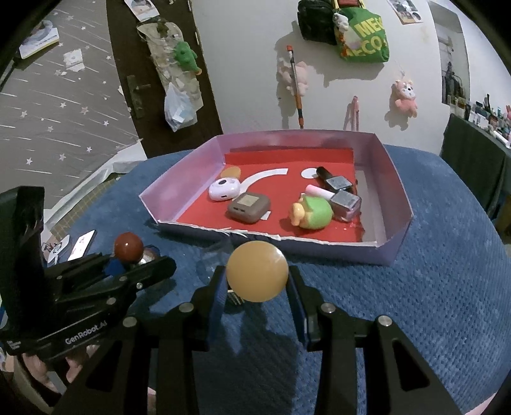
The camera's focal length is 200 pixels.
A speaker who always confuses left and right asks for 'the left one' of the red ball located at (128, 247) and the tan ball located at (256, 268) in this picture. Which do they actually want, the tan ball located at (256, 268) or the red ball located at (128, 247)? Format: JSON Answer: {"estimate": "the tan ball"}
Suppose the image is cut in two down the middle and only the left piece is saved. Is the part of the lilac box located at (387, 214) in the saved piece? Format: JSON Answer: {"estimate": "no"}
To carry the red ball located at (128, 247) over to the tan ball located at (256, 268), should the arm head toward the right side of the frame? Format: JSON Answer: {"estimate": "yes"}
